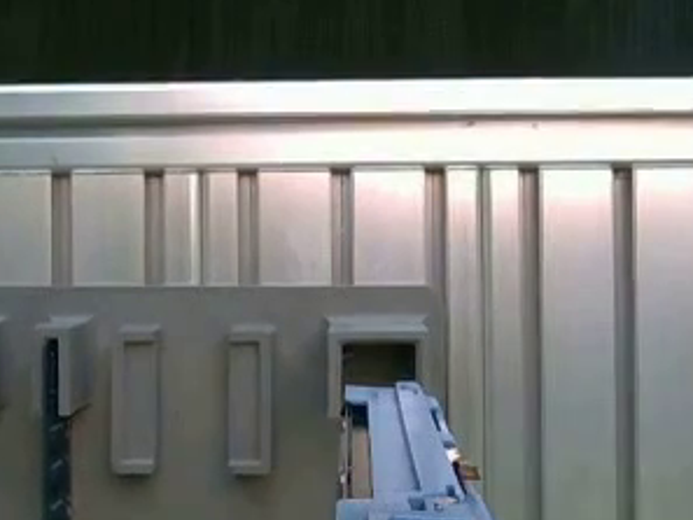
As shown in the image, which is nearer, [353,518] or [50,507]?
[353,518]

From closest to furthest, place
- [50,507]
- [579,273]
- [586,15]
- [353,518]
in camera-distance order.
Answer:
[353,518] → [50,507] → [579,273] → [586,15]

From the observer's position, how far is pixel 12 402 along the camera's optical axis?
1.267 ft

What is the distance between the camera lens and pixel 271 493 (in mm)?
385

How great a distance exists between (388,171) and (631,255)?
109 mm

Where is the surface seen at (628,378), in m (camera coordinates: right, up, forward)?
(0.120, -0.050, 0.392)

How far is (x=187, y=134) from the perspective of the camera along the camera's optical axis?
1.277 ft

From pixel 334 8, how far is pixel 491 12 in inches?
8.06

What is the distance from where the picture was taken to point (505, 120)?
0.39 m

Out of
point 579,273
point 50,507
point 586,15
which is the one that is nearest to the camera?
point 50,507

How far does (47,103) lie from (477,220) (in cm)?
18.8

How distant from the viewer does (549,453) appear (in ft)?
1.29

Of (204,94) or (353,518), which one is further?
(204,94)

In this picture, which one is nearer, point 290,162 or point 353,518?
point 353,518

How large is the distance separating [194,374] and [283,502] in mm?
64

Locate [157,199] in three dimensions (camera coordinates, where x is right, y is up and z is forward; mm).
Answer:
(-80, 26, 391)

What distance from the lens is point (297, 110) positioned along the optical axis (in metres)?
0.39

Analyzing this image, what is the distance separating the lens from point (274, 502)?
1.262ft

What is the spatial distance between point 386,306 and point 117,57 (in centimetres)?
92.3

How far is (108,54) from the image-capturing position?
3.945 ft

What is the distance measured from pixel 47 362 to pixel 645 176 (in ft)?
0.84

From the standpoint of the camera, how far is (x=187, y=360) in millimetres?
383

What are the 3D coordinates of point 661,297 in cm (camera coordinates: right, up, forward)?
(13.3, -1.6, 39.0)
